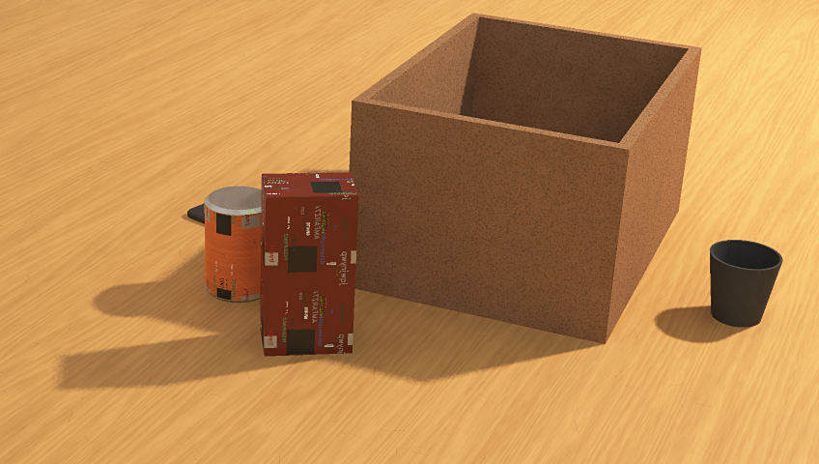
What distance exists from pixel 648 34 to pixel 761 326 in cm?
114.5

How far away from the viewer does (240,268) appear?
4.952ft

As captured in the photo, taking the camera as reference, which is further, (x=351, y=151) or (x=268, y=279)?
(x=351, y=151)

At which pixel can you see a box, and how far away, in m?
(308, 263), 1.390 m

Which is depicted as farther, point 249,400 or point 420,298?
point 420,298

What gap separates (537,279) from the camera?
4.883 feet

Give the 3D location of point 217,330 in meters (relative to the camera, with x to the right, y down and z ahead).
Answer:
(-0.201, 0.103, 1.472)

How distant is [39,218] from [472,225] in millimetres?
557

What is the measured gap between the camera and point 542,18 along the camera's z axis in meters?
2.648

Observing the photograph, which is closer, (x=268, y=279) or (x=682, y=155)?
(x=268, y=279)

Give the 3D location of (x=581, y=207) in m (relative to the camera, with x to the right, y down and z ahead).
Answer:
(0.176, -0.025, 1.439)

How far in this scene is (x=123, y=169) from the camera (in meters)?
1.860

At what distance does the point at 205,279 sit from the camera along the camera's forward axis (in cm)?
154.7

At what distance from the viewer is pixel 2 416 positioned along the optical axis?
1.300 meters

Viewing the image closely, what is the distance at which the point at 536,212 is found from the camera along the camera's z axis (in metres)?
1.460

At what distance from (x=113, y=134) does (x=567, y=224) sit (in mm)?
791

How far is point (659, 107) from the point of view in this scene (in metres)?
1.521

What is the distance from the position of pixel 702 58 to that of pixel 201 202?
1073mm
